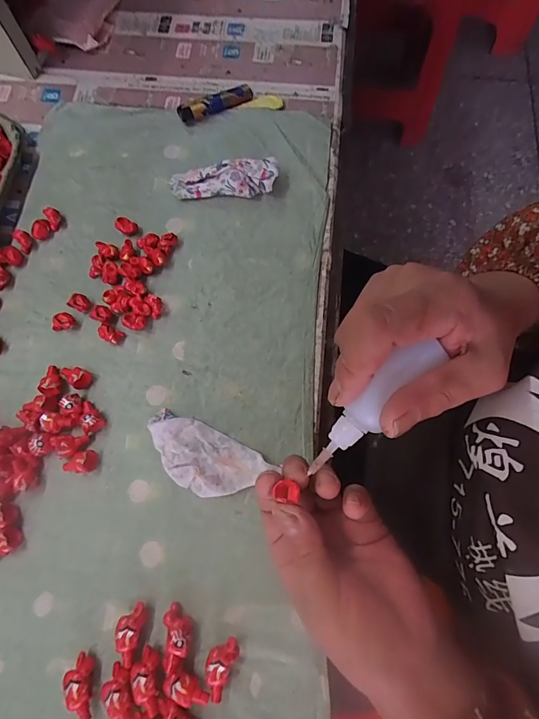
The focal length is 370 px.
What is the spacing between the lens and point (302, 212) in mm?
363

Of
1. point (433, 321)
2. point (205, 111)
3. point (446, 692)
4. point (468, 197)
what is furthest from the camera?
point (468, 197)

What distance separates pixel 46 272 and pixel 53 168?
0.376ft

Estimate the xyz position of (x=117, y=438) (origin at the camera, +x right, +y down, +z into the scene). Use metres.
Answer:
(-0.125, 0.066, 0.308)

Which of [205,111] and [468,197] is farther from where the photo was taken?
[468,197]

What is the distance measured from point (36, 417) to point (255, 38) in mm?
460

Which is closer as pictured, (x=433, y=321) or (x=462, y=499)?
(x=433, y=321)

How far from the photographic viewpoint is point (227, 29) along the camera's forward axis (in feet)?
1.41

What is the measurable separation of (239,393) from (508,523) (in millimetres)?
203

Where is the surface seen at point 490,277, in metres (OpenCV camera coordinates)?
(0.157, -0.058, 0.265)

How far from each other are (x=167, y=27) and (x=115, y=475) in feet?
1.62

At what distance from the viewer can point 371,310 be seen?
178 millimetres

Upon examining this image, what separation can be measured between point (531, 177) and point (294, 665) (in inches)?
58.98

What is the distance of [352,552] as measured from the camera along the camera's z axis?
251 millimetres

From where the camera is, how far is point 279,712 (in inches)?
10.04

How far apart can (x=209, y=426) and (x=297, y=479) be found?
0.10 metres

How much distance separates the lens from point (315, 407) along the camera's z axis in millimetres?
315

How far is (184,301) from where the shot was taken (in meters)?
0.34

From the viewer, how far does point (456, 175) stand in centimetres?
119.8

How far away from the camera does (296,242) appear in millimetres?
351

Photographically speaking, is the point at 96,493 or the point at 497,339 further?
the point at 96,493

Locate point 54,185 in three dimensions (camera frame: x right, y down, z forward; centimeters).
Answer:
(-21.4, -17.3, 37.2)

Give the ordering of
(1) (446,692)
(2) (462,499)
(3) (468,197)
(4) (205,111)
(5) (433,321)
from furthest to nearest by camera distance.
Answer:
(3) (468,197), (4) (205,111), (2) (462,499), (1) (446,692), (5) (433,321)
